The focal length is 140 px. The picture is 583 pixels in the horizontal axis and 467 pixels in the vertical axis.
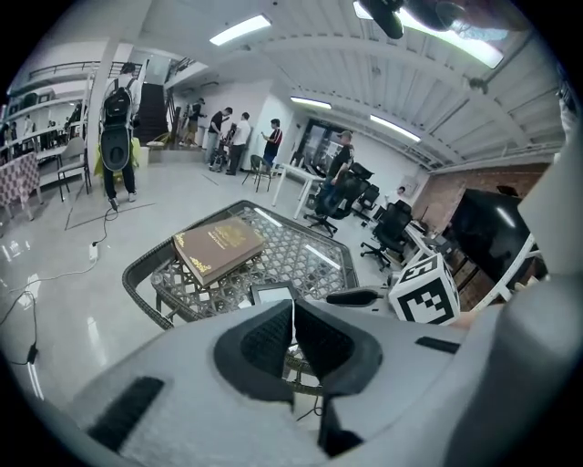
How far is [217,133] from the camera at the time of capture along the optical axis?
2905 millimetres

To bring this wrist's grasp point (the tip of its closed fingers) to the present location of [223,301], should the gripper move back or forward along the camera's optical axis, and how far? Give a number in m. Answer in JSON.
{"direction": "forward", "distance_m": 0.160}

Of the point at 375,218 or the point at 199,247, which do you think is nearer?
the point at 199,247

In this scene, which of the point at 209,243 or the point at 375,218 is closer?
the point at 209,243

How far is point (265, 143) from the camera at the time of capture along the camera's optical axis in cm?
364.6

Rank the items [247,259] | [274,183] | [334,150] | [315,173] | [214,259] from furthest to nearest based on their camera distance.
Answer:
[334,150]
[274,183]
[315,173]
[247,259]
[214,259]

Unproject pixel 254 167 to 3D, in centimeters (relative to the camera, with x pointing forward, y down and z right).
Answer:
(265.5, -134.3, -75.1)

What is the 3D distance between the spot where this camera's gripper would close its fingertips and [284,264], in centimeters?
33.7

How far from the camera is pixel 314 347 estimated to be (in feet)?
0.245

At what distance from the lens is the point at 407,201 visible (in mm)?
3651

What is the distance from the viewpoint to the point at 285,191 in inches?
134.94

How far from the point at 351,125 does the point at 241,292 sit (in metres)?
5.204

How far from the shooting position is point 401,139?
2.797 meters

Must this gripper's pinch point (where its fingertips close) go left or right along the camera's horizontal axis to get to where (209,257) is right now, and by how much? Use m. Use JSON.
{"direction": "left", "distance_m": 0.192}

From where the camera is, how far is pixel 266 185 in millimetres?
3303

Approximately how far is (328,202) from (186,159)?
148.40 inches

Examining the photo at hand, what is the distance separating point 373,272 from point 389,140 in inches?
159.62

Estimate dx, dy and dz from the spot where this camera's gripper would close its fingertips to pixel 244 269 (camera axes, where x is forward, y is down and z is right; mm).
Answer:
(257, 51, -137)

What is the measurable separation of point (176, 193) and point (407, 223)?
12.232ft

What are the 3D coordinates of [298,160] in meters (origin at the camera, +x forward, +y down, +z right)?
(2.253, -1.264, 0.130)

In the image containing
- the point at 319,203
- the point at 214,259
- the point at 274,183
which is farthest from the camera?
the point at 274,183

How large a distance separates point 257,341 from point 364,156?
5.163m

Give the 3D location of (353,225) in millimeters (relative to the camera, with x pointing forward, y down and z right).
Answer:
(3272, -159, 1577)

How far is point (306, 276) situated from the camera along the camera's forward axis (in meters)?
0.432

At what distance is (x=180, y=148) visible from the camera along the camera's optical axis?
2.841m

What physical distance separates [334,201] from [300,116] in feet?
13.639

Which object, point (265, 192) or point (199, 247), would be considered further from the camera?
point (265, 192)
